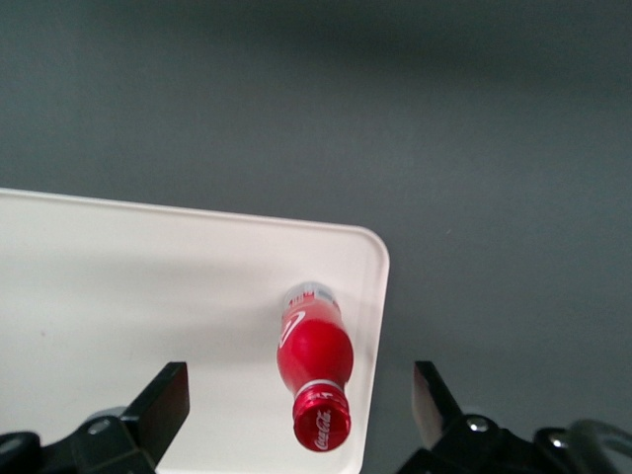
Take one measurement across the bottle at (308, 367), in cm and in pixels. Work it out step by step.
Real size: about 4.3 cm
Edges: (278, 367), (353, 367)
Size in pixels = 353 - 278 = 75 px
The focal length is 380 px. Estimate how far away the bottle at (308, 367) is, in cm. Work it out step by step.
Depth = focal length * real size / size in pixels = 380 * 4.3 / 75 = 21.8 cm
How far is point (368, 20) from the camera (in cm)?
32.7
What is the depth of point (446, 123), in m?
0.344
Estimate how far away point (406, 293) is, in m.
0.360
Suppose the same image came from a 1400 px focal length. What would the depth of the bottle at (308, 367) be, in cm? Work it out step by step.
Depth = focal length * real size / size in pixels = 1400 * 4.3 / 75 = 80.3 cm
